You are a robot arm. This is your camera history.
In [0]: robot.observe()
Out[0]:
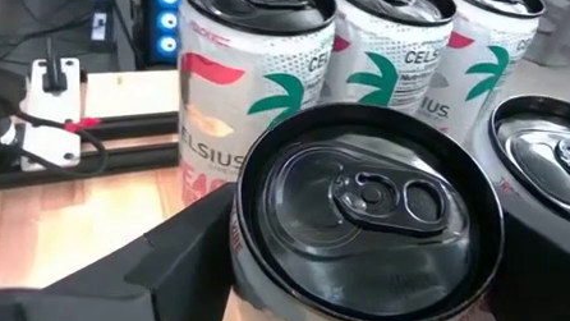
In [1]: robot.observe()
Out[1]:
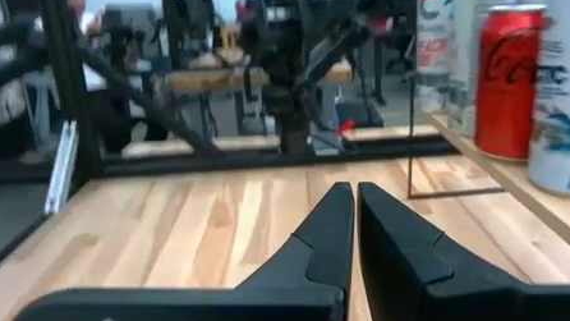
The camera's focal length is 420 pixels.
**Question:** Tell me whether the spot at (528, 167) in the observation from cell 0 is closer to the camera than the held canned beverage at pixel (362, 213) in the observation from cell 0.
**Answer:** no

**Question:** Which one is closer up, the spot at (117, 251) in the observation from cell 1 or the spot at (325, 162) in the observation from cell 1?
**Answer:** That's the spot at (117, 251) in the observation from cell 1.

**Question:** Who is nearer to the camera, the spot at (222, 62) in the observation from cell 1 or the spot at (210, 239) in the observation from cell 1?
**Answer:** the spot at (210, 239) in the observation from cell 1

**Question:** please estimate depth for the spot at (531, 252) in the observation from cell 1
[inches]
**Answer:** 17.5 inches from the camera.

